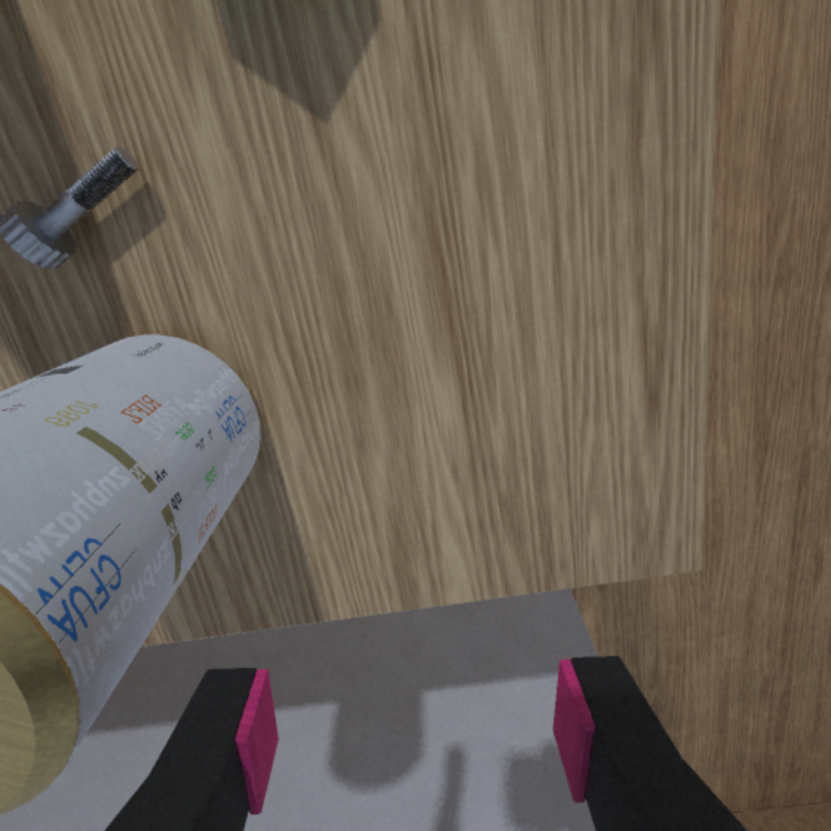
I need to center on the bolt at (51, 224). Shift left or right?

Left

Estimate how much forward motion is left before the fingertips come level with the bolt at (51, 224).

9.7 cm

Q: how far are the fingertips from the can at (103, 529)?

6.7 cm

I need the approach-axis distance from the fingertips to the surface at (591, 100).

10.8 cm

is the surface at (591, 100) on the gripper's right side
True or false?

True

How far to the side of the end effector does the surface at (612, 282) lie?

Right 6.8 cm

